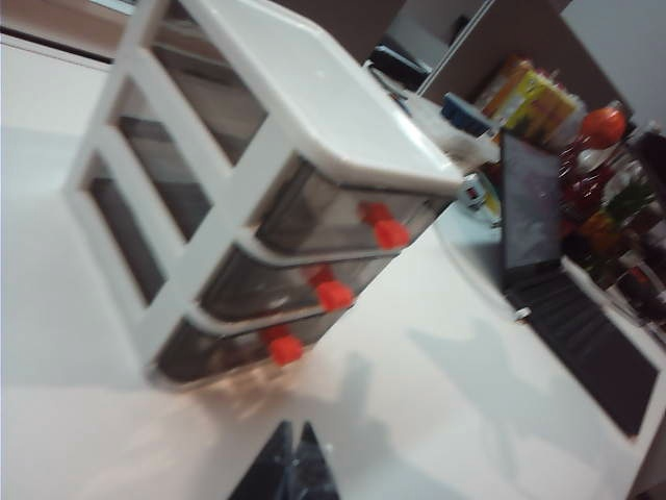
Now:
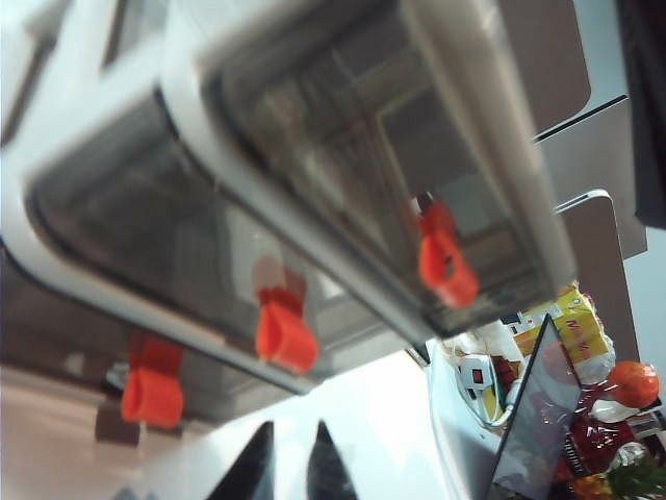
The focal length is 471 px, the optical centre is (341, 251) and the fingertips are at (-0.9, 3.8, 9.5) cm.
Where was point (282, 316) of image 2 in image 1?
[327, 284]
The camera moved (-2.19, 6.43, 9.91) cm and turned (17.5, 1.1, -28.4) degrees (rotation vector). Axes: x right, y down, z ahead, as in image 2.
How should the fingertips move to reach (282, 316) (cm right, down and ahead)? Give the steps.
In image 1: (327, 284)
Lens distortion: small
Without the rotation = (327, 284) rotated by (-17.5, -1.1, 28.4) degrees = (265, 416)
Shift in y = 416 - 316 = 100 px
Pixels from centre = 416 - 251 = 165 px
Depth = (focal length * move down - pixels from centre * move ahead) / shift = (471 * 6.43 - 165 * 9.91) / 100 = (3028.53 - 1635.15) / 100 = 1393.38 / 100 = 13.9 cm
Right of the camera = (x - centre x) * depth / focal length = (282 - 341) * 13.9 / 471 = -1.7 cm
Down from the camera = (y - centre y) * depth / focal length = (316 - 251) * 13.9 / 471 = 1.9 cm
From the fingertips = (right, down, depth) - fingertips = (-1.7, 1.9, 13.9) - (-0.9, 3.8, 9.5) = (-0.8, -1.9, 4.4) cm
If I closed now, would that point be between the fingertips? no
